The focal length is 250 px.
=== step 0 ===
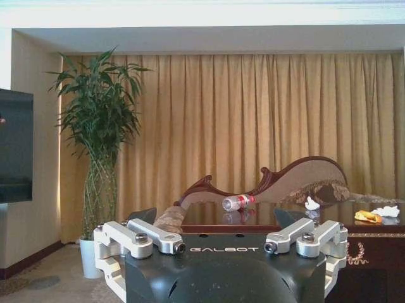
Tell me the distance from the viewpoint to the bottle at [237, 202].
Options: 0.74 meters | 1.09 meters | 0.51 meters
1.09 meters
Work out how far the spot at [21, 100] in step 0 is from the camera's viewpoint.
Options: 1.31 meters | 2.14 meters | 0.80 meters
2.14 meters
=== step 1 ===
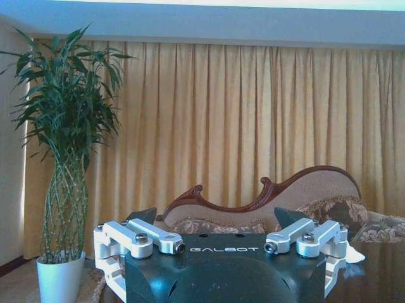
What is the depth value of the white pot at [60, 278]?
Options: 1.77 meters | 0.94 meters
1.77 meters
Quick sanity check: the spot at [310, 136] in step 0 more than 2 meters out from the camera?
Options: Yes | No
Yes
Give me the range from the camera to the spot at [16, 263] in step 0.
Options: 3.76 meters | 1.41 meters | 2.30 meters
2.30 meters
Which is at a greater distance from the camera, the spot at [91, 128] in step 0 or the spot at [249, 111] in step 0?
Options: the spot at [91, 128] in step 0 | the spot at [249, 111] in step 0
the spot at [249, 111] in step 0
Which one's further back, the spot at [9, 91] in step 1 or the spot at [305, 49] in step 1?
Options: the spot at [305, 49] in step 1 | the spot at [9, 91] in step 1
the spot at [305, 49] in step 1
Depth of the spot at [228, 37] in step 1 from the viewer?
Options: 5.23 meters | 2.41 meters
2.41 meters
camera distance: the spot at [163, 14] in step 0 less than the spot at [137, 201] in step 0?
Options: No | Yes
Yes
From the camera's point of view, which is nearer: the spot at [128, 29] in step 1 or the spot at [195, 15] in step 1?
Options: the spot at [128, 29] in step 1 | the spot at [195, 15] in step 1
the spot at [195, 15] in step 1
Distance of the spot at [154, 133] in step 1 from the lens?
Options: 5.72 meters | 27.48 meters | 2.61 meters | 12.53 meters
2.61 meters
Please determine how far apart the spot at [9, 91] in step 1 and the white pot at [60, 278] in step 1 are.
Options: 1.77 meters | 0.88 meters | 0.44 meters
1.77 meters
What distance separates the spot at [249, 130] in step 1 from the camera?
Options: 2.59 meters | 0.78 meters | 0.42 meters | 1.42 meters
2.59 meters
